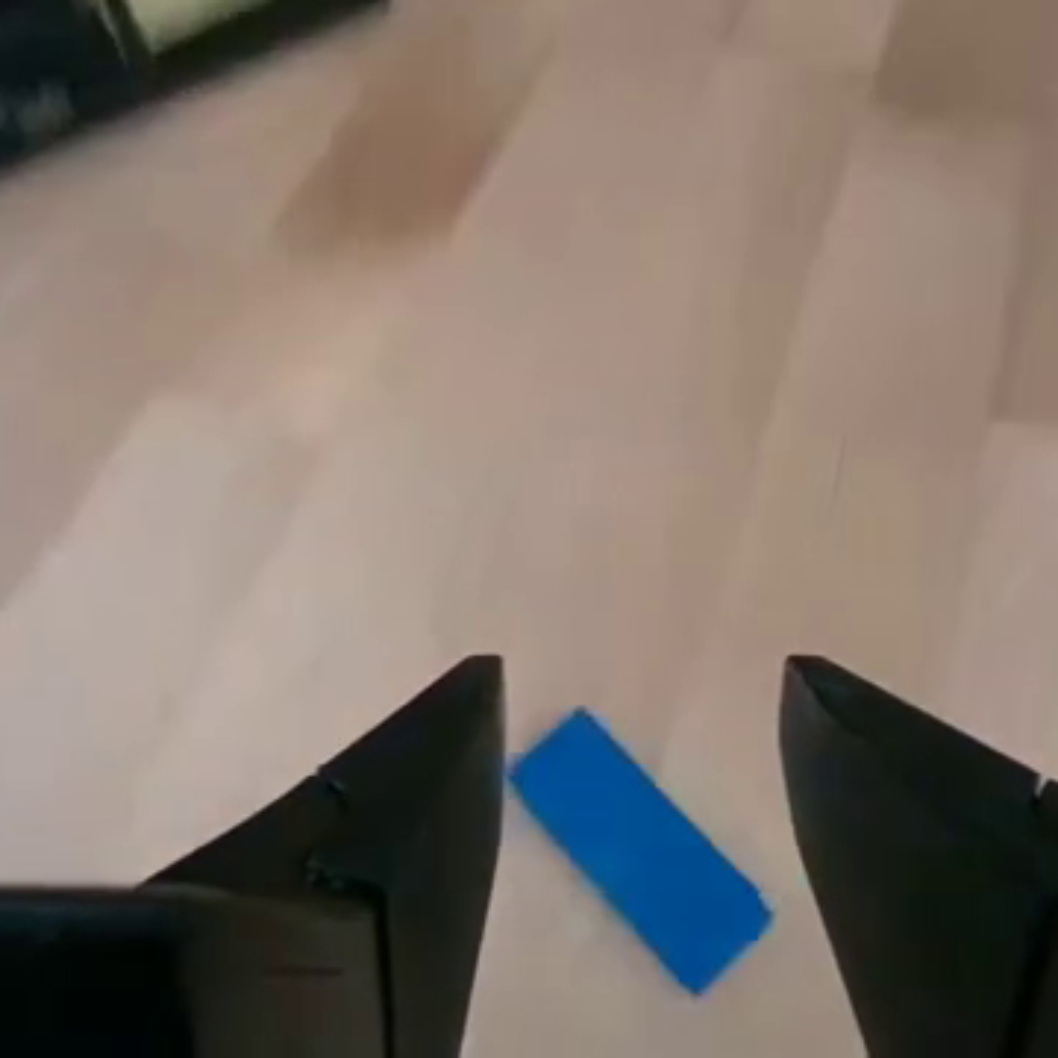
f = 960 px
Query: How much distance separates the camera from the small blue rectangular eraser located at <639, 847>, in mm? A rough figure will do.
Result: 169 mm
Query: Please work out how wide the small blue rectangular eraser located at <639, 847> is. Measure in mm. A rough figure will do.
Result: 20 mm
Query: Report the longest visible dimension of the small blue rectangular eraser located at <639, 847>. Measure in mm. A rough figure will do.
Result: 50 mm
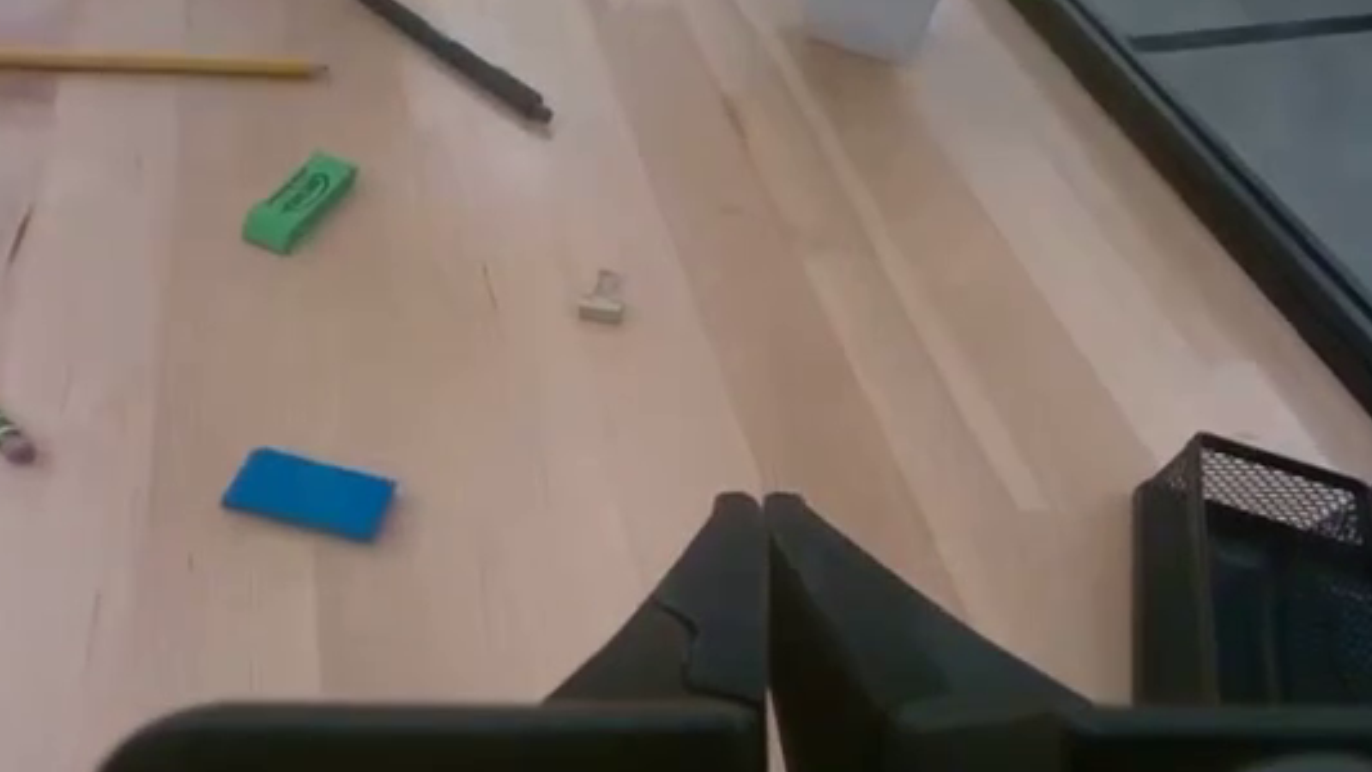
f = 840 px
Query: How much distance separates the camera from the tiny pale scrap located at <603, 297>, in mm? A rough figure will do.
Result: 313 mm
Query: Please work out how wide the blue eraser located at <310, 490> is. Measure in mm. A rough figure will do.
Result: 21 mm
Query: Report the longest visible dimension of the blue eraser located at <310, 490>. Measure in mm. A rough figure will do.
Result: 50 mm
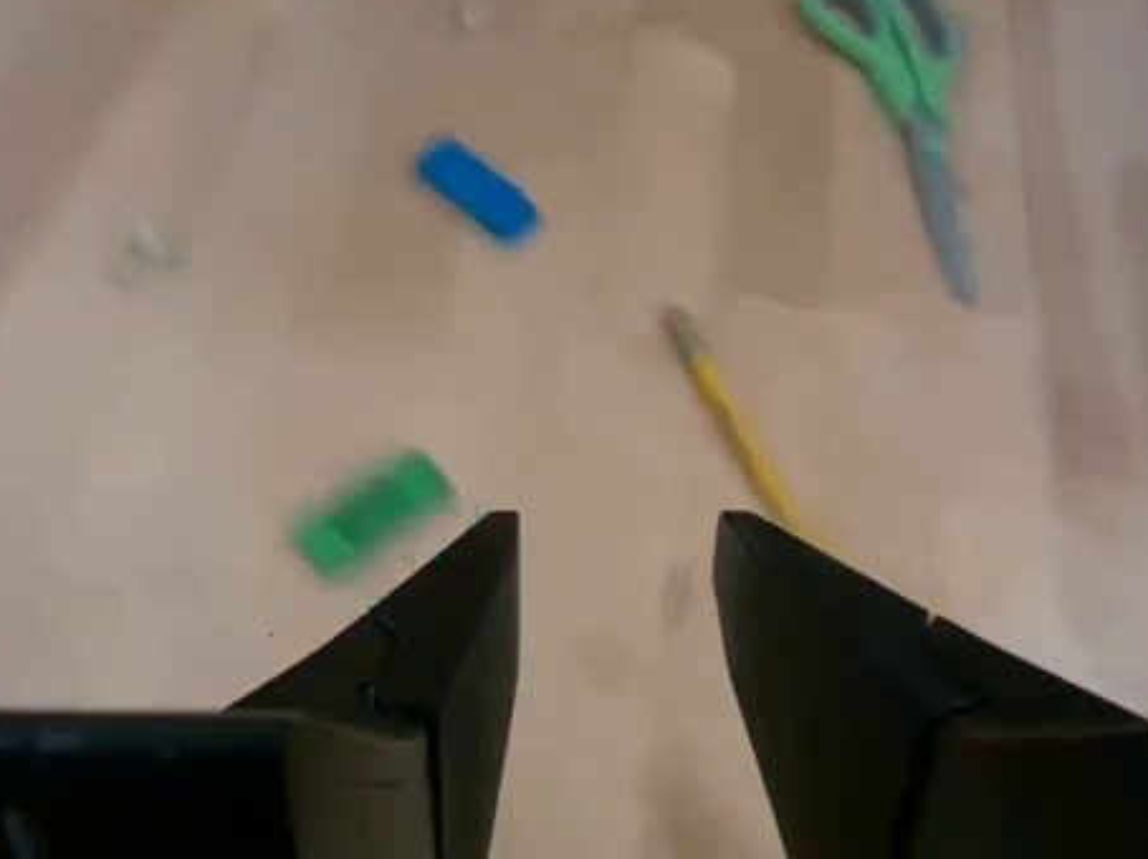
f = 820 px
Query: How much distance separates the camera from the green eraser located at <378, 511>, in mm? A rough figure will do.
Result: 255 mm
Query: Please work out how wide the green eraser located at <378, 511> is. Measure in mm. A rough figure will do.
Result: 22 mm
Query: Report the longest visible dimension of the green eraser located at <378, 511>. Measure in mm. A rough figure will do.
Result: 51 mm
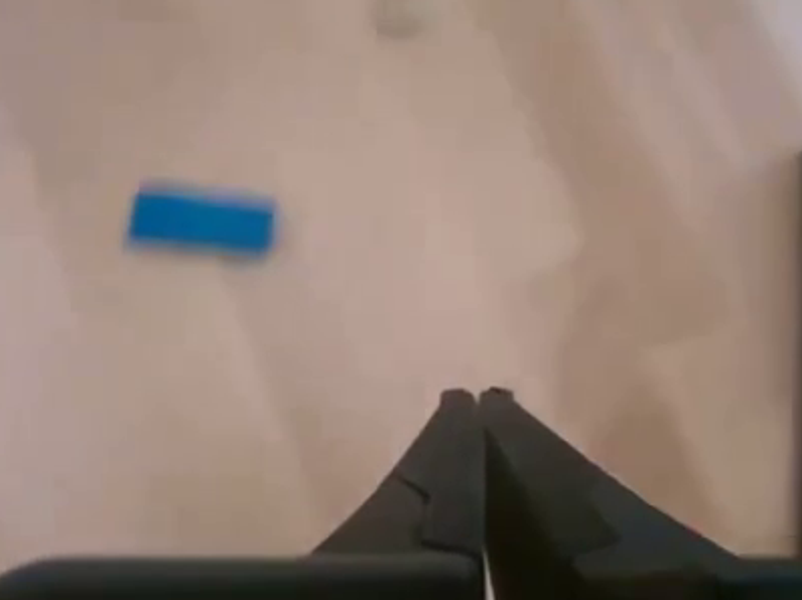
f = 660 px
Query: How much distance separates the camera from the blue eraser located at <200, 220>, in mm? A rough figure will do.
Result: 233 mm
